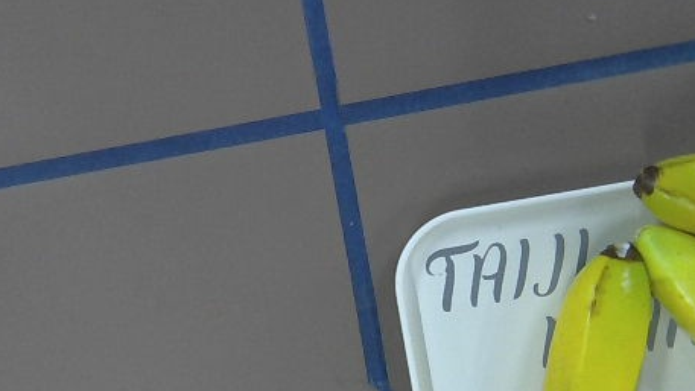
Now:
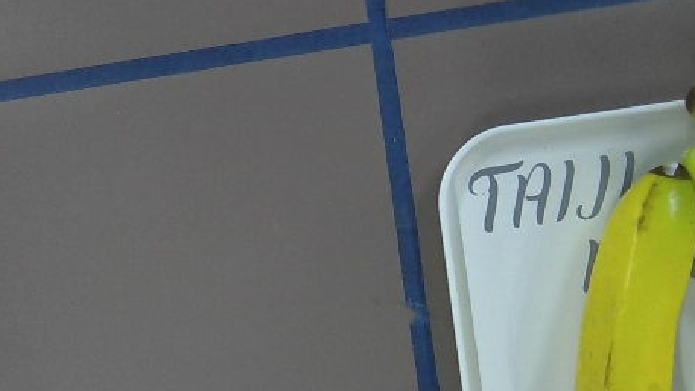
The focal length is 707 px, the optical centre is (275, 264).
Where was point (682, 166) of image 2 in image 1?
[633, 247]
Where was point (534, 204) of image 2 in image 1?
[491, 283]
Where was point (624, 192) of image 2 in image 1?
[578, 270]
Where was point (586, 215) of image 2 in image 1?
[542, 292]
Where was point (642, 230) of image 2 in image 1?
[595, 314]
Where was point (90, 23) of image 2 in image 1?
[46, 117]
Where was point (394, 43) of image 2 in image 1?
[347, 128]
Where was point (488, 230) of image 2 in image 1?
[447, 309]
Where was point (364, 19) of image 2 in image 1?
[316, 105]
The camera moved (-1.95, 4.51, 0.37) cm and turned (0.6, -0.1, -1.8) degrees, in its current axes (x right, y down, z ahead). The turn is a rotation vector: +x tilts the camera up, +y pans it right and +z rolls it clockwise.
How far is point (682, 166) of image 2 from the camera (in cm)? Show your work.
Same point in image 1: (633, 247)
Lens distortion: small
Corrected for the turn = (633, 247) rotated by (-0.6, 0.1, 1.8) degrees = (635, 266)
Shift in y = 266 - 166 = 100 px
Pixels from centre = 266 - 264 = 2 px
Depth = (focal length * move down - pixels from centre * move ahead) / shift = (707 * 4.51 - 2 * 0.37) / 100 = (3188.57 - 0.74) / 100 = 3187.83 / 100 = 31.9 cm
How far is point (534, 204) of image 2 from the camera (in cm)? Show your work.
Same point in image 1: (491, 283)
Lens distortion: small
Corrected for the turn = (491, 283) rotated by (-0.6, 0.1, 1.8) degrees = (492, 297)
Shift in y = 297 - 204 = 93 px
Pixels from centre = 297 - 264 = 33 px
Depth = (focal length * move down - pixels from centre * move ahead) / shift = (707 * 4.51 - 33 * 0.37) / 93 = (3188.57 - 12.21) / 93 = 3176.36 / 93 = 34.2 cm
